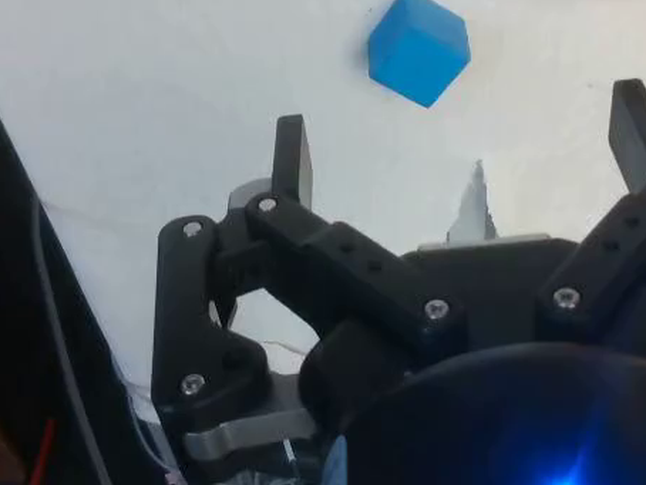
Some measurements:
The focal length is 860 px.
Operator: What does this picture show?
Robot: A black robotic gripper is open above a pale surface, with a small block lying beyond its fingers.
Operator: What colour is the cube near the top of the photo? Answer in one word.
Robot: Blue
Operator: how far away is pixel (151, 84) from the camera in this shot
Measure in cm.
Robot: 65 cm
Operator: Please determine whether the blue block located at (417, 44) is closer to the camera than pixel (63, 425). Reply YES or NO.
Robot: YES
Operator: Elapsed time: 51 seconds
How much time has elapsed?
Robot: The elapsed time is 51 seconds.
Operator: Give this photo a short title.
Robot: Open gripper approaching a cube
